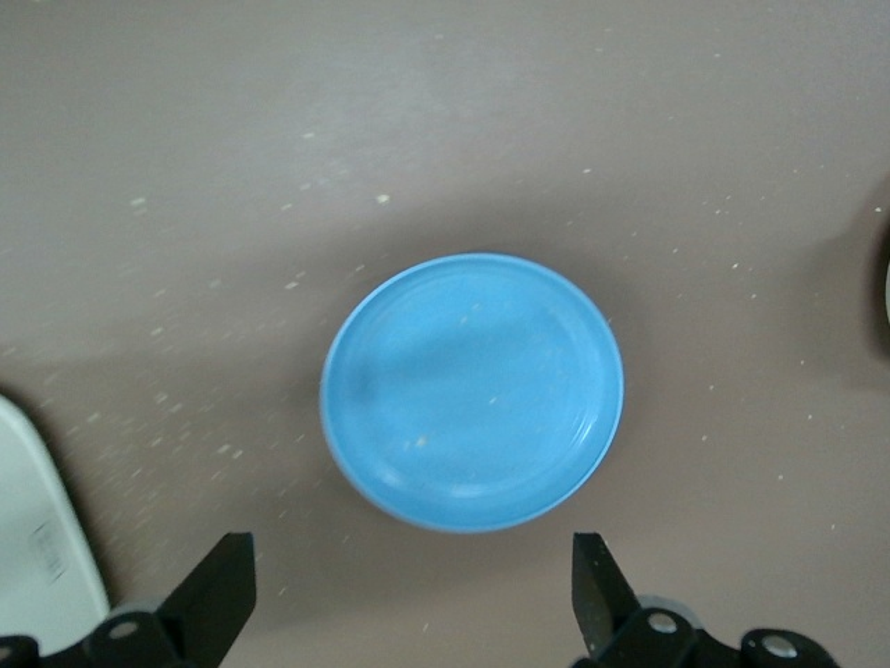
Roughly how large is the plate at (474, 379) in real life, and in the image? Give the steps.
True span: about 20.1 cm
Edges: (321, 393), (622, 393)
Apparent span = 622 - 321 = 301 px
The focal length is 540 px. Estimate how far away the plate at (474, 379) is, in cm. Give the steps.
Depth = focal length * true span / apparent span = 540 * 20.1 / 301 = 36.1 cm
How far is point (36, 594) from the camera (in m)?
0.331
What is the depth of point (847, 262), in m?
0.375
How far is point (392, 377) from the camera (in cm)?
36.5
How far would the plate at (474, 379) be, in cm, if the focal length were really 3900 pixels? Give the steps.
Depth = focal length * true span / apparent span = 3900 * 20.1 / 301 = 260.4 cm
